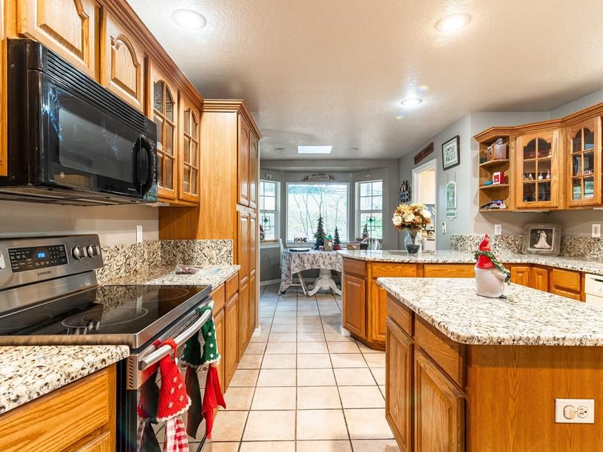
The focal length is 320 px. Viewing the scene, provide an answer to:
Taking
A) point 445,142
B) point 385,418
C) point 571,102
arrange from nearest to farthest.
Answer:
point 385,418 < point 571,102 < point 445,142

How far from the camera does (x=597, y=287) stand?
89.9 inches

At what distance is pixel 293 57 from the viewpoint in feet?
7.82

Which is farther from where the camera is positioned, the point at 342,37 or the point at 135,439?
the point at 342,37

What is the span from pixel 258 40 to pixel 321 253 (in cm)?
358

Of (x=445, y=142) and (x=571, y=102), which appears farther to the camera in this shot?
(x=445, y=142)

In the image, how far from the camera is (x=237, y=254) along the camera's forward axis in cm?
264

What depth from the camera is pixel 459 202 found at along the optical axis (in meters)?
3.71

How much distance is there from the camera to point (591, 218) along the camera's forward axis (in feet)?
9.55

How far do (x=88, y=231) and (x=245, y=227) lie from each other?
1.24 m

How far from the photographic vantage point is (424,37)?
6.77 feet

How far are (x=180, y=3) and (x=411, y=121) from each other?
2.85 m

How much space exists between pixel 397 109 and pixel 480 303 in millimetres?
2713

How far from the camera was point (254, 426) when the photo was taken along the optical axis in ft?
6.51

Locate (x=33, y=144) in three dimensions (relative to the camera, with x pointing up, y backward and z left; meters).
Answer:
(0.24, -1.00, 0.79)

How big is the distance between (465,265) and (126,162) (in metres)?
2.83

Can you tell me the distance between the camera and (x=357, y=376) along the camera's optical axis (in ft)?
8.46

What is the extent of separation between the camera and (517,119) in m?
3.42

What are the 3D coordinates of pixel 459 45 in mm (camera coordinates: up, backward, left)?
(1264, -2152, -1113)

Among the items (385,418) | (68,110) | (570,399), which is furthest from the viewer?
(385,418)

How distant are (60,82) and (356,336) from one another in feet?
10.1

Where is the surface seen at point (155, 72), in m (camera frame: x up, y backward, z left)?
(0.89, -1.89, 0.84)
